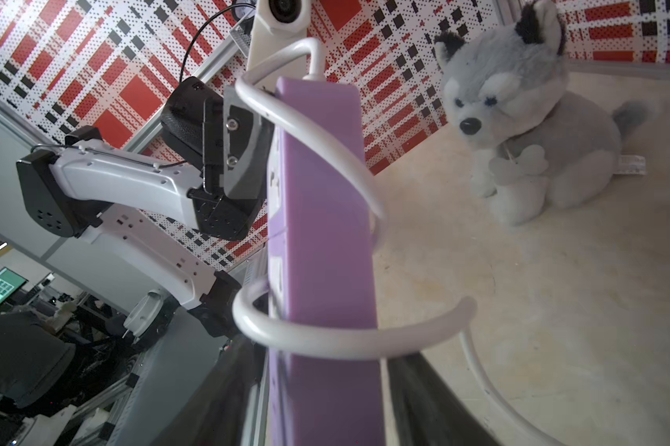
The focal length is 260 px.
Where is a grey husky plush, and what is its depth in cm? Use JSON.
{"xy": [543, 140], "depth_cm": 28.6}
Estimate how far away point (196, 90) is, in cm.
23.7
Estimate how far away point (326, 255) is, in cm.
8.4
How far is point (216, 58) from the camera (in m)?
0.578
